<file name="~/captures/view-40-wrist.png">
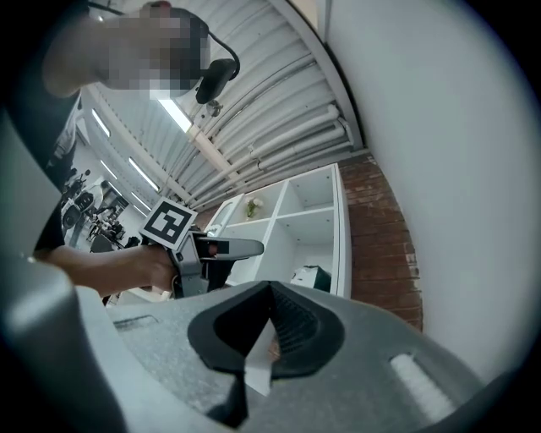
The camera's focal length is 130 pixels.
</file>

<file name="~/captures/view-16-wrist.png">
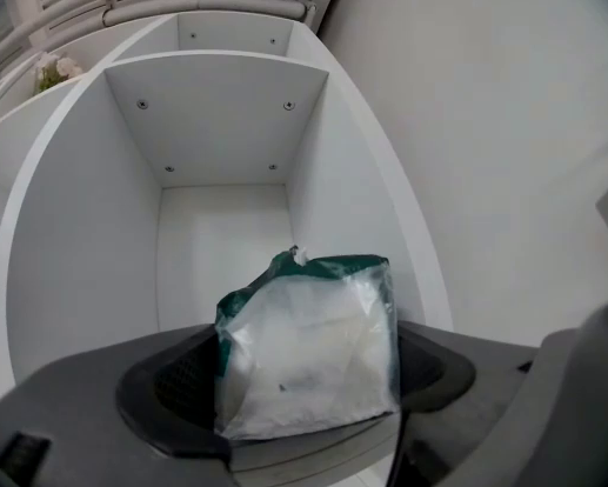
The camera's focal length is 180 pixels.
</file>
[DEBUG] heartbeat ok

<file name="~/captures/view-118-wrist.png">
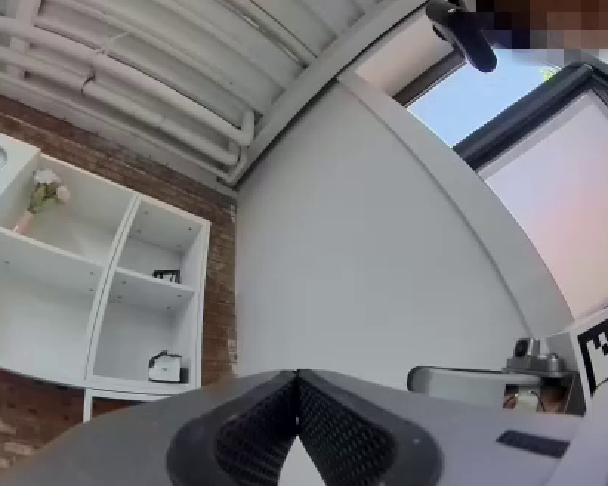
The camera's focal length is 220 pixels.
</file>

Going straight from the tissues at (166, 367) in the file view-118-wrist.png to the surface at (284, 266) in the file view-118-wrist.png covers 60.4 cm.
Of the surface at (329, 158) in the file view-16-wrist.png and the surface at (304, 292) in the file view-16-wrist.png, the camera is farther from the surface at (329, 158) in the file view-16-wrist.png.
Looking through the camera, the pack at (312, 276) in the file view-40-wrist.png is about 30.0 cm away.
